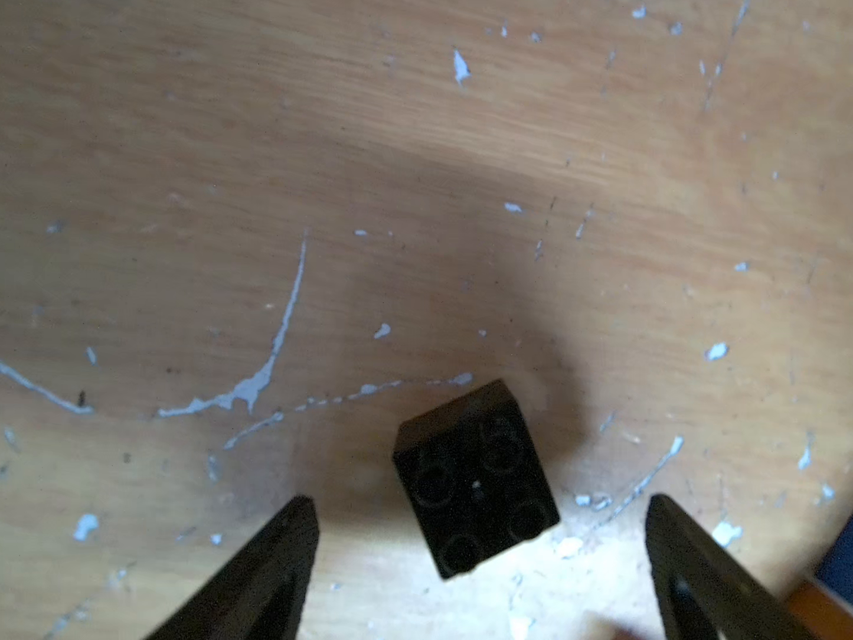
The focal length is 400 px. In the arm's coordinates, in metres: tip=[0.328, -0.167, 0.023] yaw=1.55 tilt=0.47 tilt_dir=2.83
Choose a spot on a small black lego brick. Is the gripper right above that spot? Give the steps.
Small black lego brick: at (474, 477)
Going straight down, the gripper lands at: (471, 514)
Offset right in the image ≈ 0.000 m
Offset up in the image ≈ 0.011 m
Image right, in the arm's axes = (cos(yaw), sin(yaw)) = (cos(1.55), sin(1.55)) = (0.021, 1.000)
Image up, in the arm's axes = (-sin(yaw), cos(yaw)) = (-1.000, 0.021)
Move = offset right × image right + offset up × image up = 0.000 × (0.021, 1.000) + 0.011 × (-1.000, 0.021) = (-0.011, 0.000) m
Goal = tip + move = (0.328, -0.167) + (-0.011, 0.000) = (0.317, -0.167) m
Distance to move = √((-0.011)² + 0.000²) = 0.011 m
Lined up (within 0.02 m)? 0.011 < 0.02, so yes
